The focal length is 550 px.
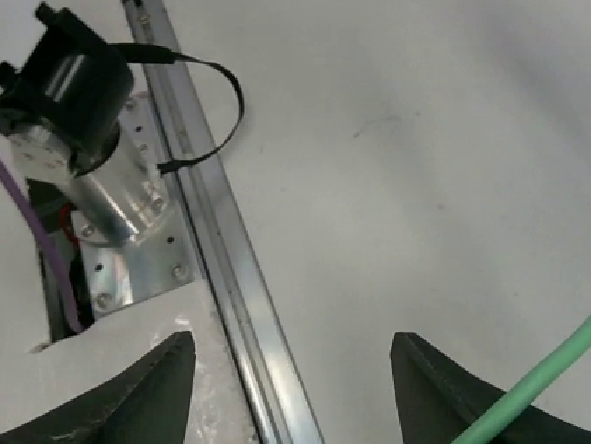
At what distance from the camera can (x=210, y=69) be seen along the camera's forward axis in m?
0.525

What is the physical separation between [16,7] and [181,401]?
269mm

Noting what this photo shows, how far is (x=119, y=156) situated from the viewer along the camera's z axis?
1.291ft

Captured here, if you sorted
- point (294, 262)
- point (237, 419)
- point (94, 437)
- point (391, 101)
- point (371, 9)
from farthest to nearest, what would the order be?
point (371, 9) → point (391, 101) → point (294, 262) → point (237, 419) → point (94, 437)

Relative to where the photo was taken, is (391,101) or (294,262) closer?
(294,262)

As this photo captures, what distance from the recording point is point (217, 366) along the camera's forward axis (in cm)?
38.2

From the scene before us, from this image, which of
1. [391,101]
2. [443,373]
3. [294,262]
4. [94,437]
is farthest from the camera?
[391,101]

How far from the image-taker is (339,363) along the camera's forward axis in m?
0.376

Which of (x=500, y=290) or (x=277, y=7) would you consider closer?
(x=500, y=290)

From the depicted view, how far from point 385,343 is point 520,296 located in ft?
0.327

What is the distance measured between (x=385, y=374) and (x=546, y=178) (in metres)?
0.197

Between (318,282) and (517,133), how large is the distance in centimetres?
20.2

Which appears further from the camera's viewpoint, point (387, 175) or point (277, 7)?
point (277, 7)

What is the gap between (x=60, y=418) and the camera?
0.085 metres

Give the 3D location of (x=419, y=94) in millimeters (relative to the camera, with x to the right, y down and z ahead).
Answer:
(106, -109, 477)

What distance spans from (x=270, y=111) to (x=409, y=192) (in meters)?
0.145

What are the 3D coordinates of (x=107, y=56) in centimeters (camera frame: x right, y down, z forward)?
(-11.4, -10.0, 33.9)

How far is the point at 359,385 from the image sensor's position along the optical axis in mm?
367

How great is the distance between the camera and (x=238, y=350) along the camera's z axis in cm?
38.8

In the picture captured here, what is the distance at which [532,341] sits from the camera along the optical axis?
1.196 ft

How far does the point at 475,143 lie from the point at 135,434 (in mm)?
406

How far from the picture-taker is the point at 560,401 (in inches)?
13.51

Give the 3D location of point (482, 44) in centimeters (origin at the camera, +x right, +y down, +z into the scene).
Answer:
(16.6, -15.7, 49.4)
